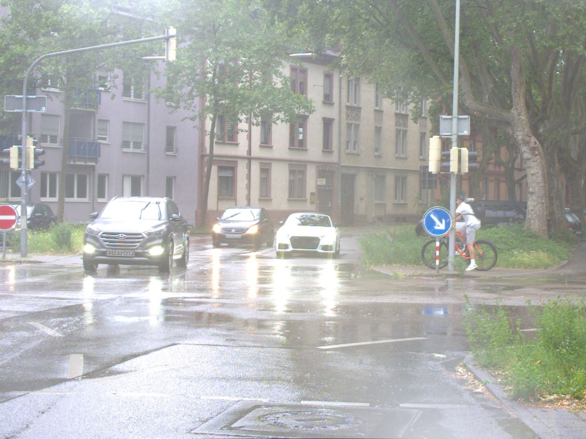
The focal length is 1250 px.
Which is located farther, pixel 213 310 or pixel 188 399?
pixel 213 310

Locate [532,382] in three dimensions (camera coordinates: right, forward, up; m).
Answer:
(1.81, 9.47, -1.22)

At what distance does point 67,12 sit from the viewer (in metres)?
53.2

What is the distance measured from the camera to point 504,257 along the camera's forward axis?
1186 inches

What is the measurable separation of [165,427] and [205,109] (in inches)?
2557

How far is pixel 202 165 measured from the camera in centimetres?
7236

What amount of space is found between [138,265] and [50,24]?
29088 mm

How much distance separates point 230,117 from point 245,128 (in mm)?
1391

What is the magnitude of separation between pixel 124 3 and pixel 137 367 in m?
44.2

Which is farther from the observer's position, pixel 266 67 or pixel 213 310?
pixel 266 67

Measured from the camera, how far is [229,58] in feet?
217

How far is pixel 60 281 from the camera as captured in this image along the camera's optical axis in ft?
98.9

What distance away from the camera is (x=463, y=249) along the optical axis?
97.5 feet

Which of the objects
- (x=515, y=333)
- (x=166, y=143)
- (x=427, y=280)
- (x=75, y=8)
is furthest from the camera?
(x=166, y=143)

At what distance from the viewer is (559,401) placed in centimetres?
925

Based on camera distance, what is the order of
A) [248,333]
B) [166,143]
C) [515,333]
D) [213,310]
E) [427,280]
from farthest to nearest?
[166,143], [427,280], [213,310], [248,333], [515,333]

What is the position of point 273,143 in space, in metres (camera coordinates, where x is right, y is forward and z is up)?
(-1.25, 78.33, 4.75)

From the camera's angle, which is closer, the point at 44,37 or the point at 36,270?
the point at 36,270

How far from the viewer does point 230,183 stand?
2939 inches

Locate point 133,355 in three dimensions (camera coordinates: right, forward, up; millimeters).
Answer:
(-1480, 11671, -1253)

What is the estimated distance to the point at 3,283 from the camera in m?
29.9

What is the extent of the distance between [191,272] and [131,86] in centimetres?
4096

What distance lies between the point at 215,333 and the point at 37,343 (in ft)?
56.8
